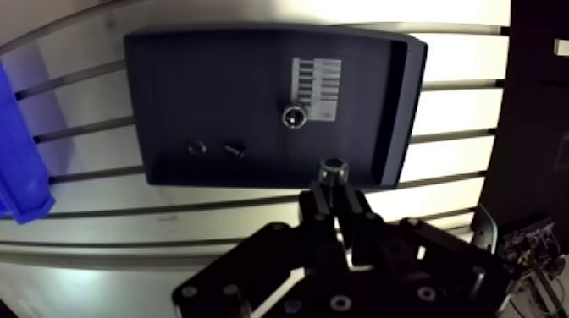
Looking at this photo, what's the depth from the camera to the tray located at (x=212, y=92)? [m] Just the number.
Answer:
0.242
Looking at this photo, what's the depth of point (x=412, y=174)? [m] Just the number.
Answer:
0.290
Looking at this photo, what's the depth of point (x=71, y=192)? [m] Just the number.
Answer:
0.302
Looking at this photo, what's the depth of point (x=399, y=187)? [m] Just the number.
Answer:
0.300
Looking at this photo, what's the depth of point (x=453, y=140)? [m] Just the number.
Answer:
0.270
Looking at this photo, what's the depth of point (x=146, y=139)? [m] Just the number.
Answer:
0.240
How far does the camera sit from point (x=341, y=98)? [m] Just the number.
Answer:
0.243
